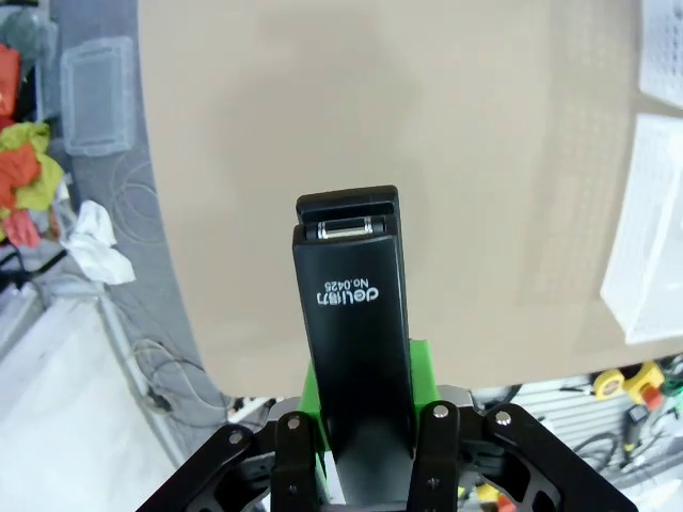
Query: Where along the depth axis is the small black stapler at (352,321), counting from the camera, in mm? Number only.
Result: 102
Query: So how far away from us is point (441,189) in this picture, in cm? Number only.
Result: 30.0
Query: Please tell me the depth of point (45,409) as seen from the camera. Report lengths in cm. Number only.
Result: 93.7
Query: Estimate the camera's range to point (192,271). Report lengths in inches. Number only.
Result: 13.2
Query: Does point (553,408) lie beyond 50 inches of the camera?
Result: No.
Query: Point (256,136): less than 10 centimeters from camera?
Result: No.
